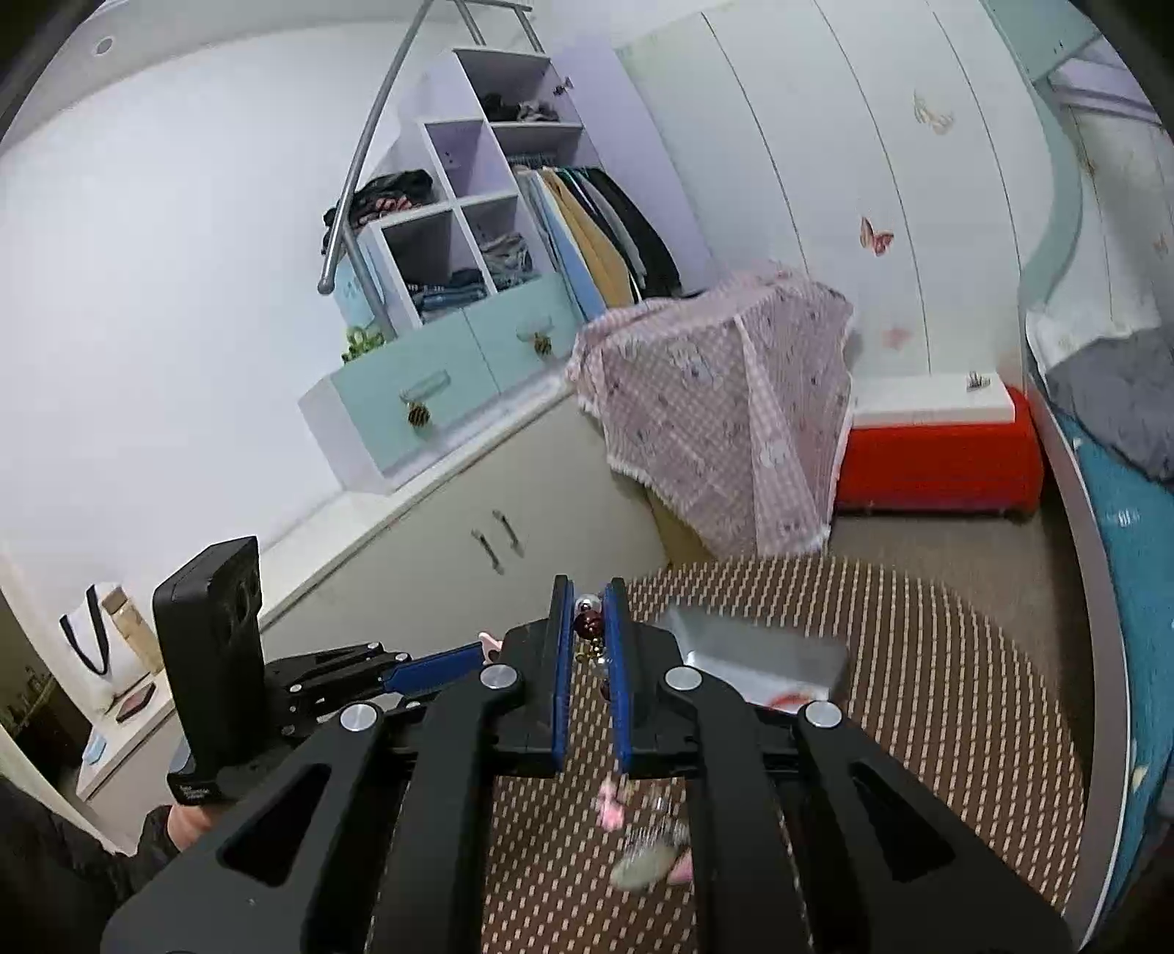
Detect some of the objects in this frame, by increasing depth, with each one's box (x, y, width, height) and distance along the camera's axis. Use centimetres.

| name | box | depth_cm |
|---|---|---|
| pink hair clip | [594, 780, 31, 52] | 24.9 |
| pink checkered cloth | [566, 264, 287, 294] | 96.4 |
| green plant | [341, 326, 44, 37] | 100.9 |
| hanging jacket | [583, 168, 98, 128] | 142.5 |

